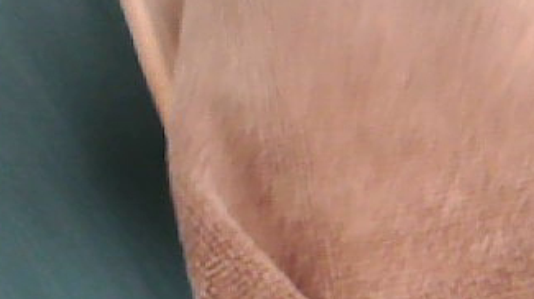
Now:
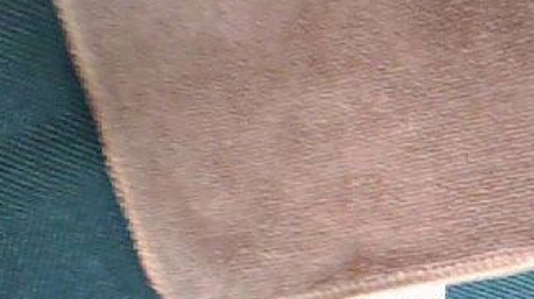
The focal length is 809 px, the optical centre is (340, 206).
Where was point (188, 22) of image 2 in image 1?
out of view
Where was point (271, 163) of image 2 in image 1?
out of view
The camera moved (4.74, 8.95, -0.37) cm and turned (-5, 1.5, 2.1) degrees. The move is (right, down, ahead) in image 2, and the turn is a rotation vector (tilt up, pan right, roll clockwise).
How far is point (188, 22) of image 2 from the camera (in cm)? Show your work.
Match in image 1: out of view, so can't triangulate
Depth ≈ 22.3 cm
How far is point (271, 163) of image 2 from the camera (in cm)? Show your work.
Match in image 1: out of view, so can't triangulate
Depth ≈ 23.9 cm
